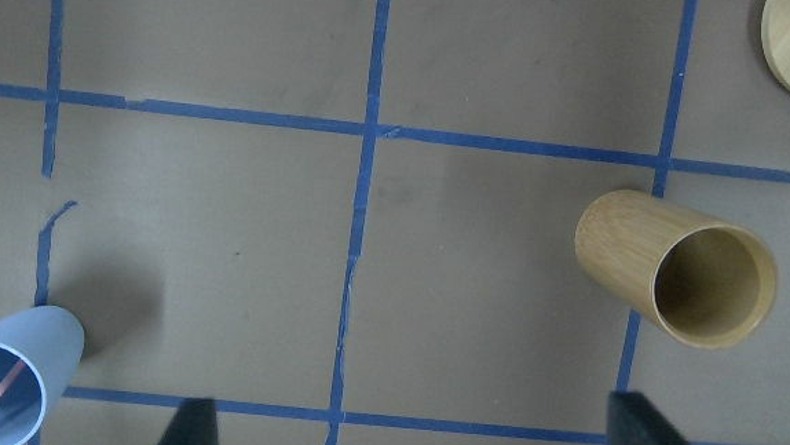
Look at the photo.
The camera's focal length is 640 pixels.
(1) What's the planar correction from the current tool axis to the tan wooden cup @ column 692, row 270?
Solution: right: 0.235 m, down: 0.047 m
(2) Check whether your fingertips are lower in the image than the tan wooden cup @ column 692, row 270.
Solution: yes
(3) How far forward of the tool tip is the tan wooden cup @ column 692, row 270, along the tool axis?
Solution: 0.315 m
